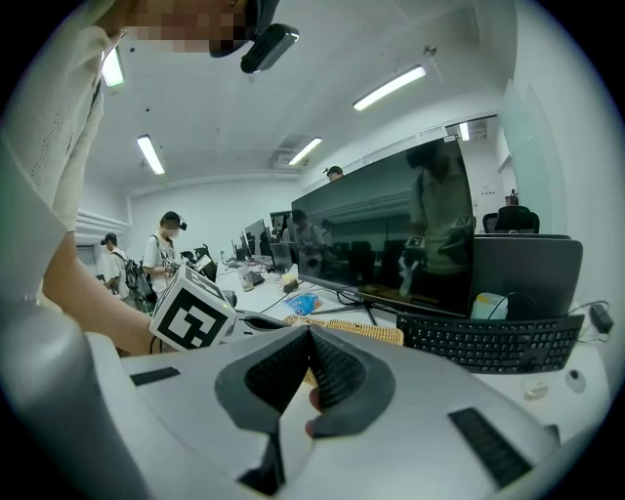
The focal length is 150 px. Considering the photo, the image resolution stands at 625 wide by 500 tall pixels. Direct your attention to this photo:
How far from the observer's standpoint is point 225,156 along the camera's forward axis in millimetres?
3114

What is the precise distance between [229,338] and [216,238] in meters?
4.123

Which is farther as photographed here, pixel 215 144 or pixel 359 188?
pixel 215 144

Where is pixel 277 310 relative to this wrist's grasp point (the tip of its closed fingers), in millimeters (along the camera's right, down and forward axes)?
(-148, 208, 522)

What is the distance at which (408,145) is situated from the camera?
195.3 cm

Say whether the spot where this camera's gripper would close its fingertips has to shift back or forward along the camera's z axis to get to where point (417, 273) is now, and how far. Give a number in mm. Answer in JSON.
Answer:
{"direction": "forward", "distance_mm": 175}

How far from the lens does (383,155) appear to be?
238.8cm

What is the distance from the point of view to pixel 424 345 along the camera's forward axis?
0.232 meters

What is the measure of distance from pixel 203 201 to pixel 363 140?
4.090 meters

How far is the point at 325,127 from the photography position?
3039 millimetres

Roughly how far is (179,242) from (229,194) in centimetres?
180.7

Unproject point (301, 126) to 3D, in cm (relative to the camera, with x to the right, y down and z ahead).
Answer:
(-26.1, -296.1, 284.4)

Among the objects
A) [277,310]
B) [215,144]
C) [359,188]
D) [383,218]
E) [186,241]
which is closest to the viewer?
[383,218]

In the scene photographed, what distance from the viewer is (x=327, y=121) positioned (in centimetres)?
282.0

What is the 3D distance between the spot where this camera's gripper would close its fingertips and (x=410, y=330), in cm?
28.1

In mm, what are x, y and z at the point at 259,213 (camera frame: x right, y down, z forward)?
(-1539, -1125, 4058)

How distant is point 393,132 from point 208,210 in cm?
450.5

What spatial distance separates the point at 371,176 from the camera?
33.4 centimetres

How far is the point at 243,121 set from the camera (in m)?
2.215

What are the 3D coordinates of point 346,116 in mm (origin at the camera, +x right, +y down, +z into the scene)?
(750, -3010, 2544)

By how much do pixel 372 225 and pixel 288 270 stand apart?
2.743 feet

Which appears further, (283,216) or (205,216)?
(283,216)

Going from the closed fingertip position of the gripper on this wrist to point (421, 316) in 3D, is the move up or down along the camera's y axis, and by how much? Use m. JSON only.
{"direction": "down", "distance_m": 0.076}

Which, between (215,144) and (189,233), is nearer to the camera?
(215,144)

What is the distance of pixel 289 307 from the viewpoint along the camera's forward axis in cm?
56.2

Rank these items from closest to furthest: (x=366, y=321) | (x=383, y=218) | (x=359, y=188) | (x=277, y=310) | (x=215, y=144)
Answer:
(x=383, y=218) < (x=359, y=188) < (x=366, y=321) < (x=277, y=310) < (x=215, y=144)

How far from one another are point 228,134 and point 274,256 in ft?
10.503
